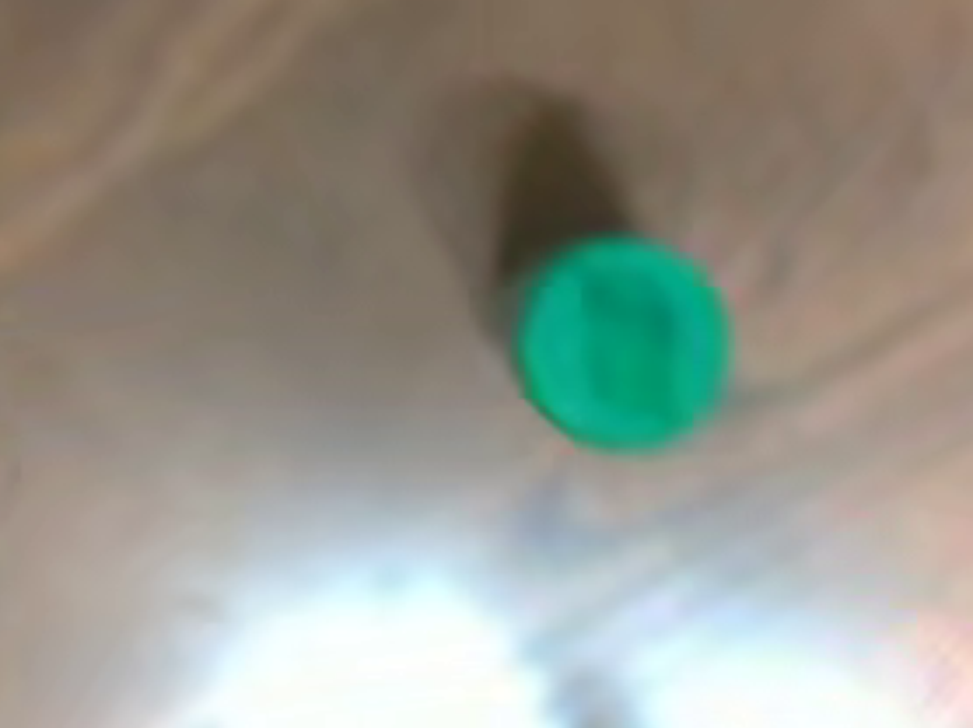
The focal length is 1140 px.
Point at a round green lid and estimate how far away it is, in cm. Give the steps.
Pixel: (621, 316)
Endpoints: (516, 343), (729, 343)
Size in the image = 729 - 516 = 213 px
Real size ≈ 6.5 cm
Depth = focal length · real size / size in the image = 1140 · 6.5 / 213 = 34.8 cm
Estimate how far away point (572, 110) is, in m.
0.428
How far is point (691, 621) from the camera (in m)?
0.433
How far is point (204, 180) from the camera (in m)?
0.422
